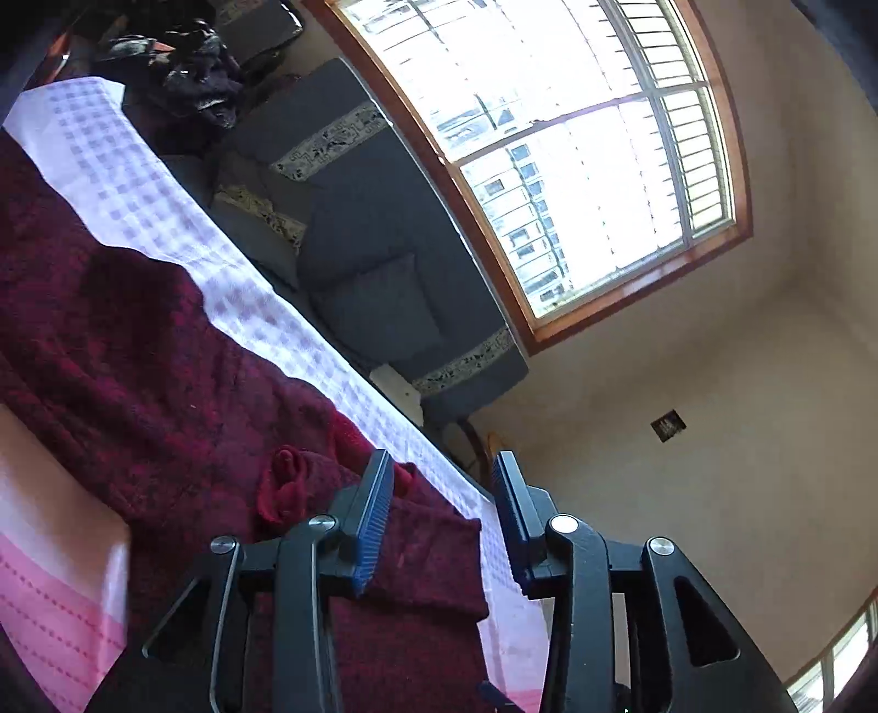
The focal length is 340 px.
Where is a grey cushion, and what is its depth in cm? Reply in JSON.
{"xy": [379, 310], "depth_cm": 107.0}
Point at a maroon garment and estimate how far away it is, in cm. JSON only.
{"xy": [169, 422], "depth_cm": 15.4}
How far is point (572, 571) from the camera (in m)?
0.058
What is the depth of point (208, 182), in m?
0.680
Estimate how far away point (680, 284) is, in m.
1.505
